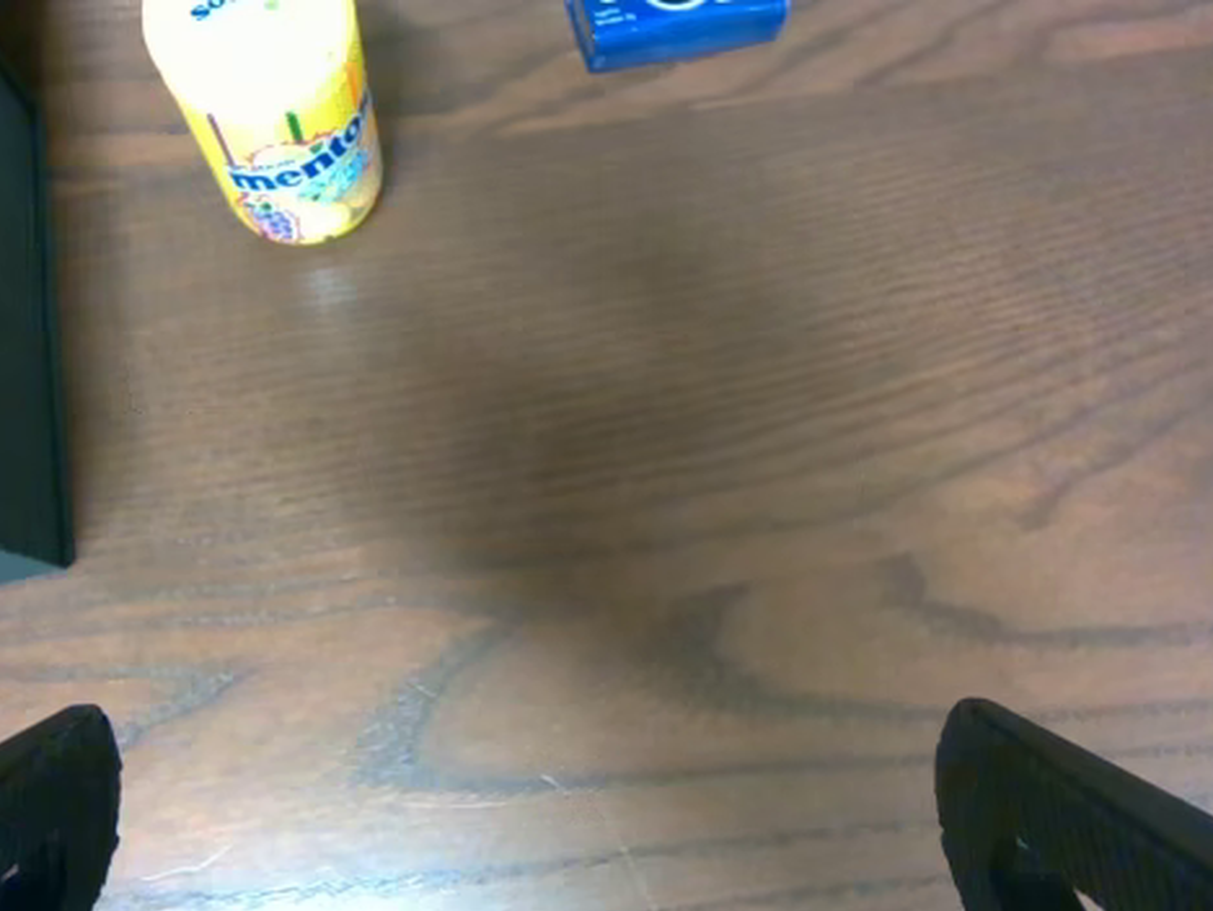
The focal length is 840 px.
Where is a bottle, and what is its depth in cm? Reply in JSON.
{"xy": [254, 55], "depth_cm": 21.6}
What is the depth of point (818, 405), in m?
0.287
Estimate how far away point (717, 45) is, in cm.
32.2
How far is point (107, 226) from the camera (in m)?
0.300
